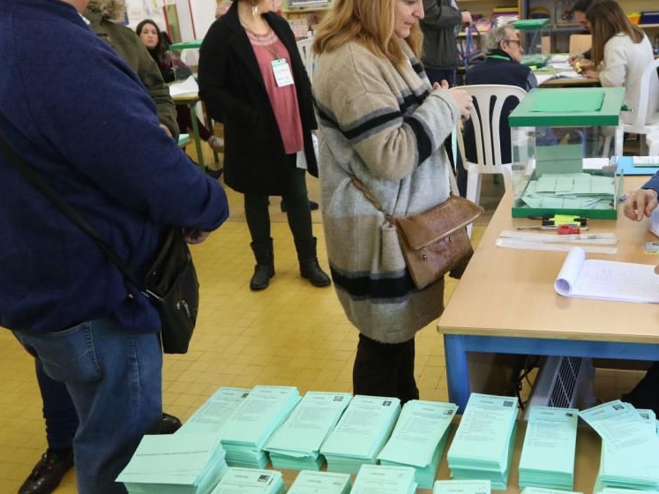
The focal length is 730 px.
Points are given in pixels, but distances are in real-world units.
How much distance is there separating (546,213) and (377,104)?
642 millimetres

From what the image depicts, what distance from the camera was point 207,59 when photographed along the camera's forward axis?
10.5 feet

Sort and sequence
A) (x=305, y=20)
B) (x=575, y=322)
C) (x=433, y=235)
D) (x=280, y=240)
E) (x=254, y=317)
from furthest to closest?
(x=305, y=20)
(x=280, y=240)
(x=254, y=317)
(x=433, y=235)
(x=575, y=322)

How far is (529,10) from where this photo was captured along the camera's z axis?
6.69m

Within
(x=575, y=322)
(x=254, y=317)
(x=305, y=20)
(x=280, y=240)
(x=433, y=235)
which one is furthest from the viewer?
(x=305, y=20)

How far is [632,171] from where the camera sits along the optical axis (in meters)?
2.33

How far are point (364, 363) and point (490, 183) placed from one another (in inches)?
124

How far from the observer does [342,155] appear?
1758mm

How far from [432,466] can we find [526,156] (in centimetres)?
114

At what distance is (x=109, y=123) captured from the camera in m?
1.29

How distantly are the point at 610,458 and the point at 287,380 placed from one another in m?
1.67

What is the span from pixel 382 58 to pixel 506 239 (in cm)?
57

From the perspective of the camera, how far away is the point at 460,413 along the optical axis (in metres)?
1.59

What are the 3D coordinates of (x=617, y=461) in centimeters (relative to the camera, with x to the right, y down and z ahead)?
(49, 36, 120)

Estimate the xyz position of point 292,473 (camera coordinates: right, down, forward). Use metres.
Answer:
(-0.07, 0.43, 1.39)

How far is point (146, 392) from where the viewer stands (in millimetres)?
1591

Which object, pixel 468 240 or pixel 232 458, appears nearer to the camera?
pixel 232 458

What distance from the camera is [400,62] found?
1752mm

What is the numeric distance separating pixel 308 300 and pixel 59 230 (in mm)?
2122

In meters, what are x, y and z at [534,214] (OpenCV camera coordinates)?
(0.58, -0.09, 2.00)

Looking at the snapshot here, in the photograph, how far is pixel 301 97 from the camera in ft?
10.9

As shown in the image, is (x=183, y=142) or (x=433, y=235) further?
(x=183, y=142)

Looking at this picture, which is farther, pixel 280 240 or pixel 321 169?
pixel 280 240
